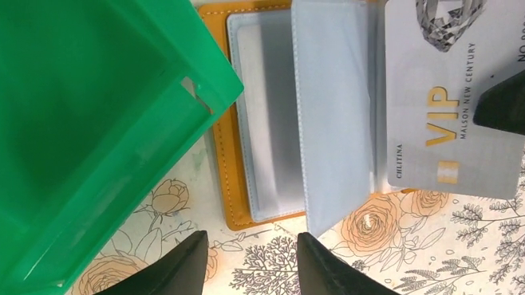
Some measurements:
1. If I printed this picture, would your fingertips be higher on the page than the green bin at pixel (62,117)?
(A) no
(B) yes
A
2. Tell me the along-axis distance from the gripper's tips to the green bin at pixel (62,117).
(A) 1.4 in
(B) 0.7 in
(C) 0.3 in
A
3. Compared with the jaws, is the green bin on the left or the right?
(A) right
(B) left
B
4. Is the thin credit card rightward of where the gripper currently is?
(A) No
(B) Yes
B
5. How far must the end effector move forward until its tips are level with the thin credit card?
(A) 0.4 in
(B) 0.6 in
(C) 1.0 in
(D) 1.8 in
D
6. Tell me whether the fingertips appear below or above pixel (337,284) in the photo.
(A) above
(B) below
A
